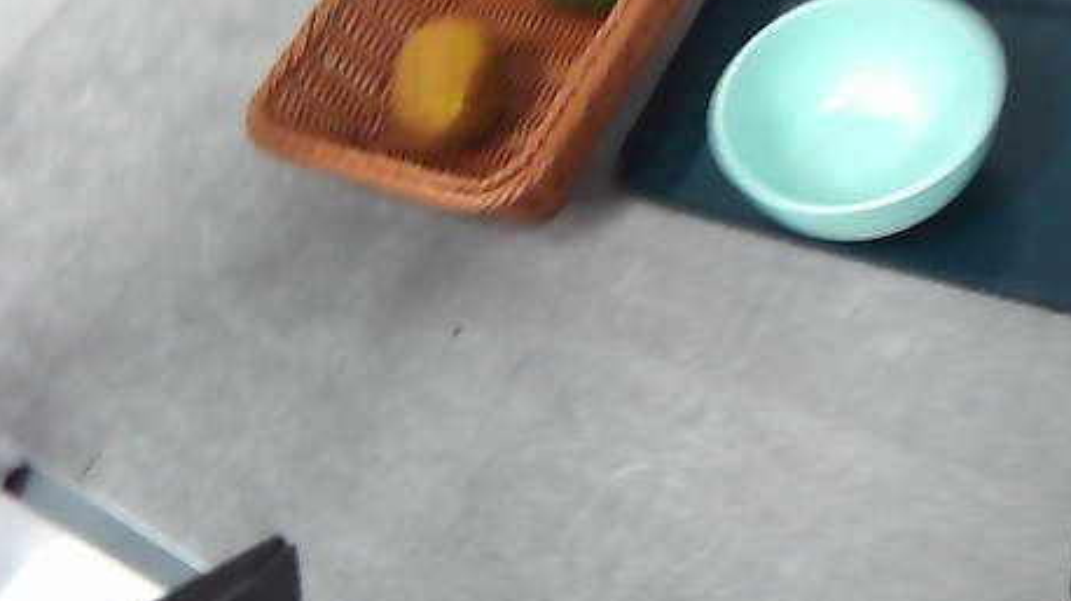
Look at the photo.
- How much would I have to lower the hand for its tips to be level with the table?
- 28.5 cm
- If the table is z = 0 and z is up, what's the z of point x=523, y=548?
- 0.0 cm
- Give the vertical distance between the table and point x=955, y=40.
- 5.1 cm
